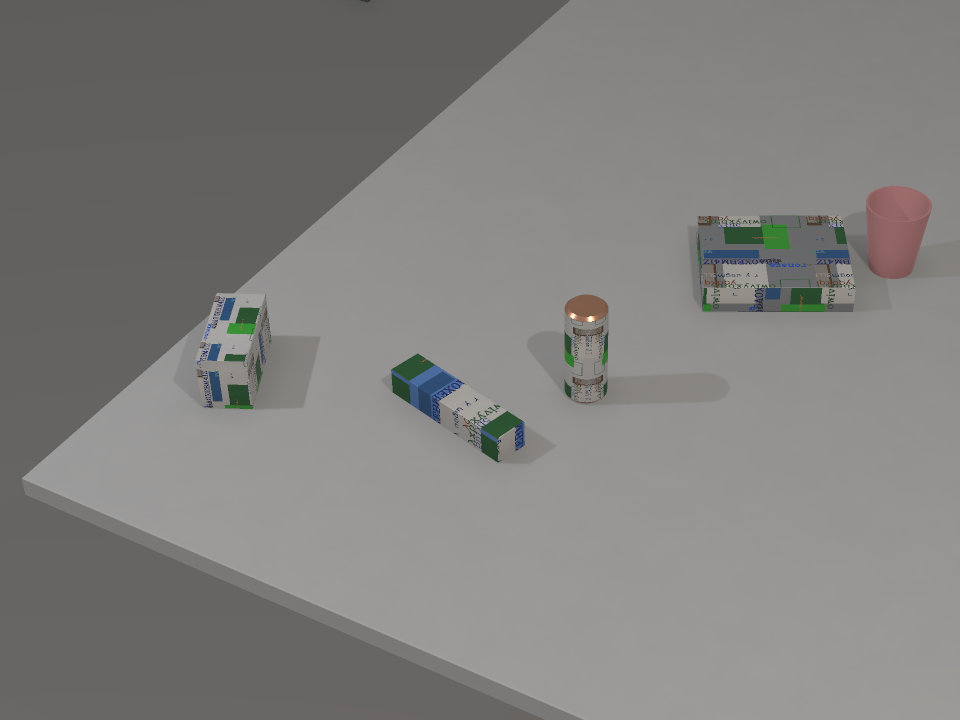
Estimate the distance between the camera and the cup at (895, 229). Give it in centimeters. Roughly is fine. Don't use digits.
Two hundred forty-six centimetres.
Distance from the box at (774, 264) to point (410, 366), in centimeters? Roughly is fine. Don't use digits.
Fifty-one centimetres.
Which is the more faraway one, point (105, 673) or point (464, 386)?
Point (105, 673).
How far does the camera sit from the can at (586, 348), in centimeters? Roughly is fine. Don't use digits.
Two hundred twenty-eight centimetres.
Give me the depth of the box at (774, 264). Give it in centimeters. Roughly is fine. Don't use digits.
Two hundred forty-nine centimetres.
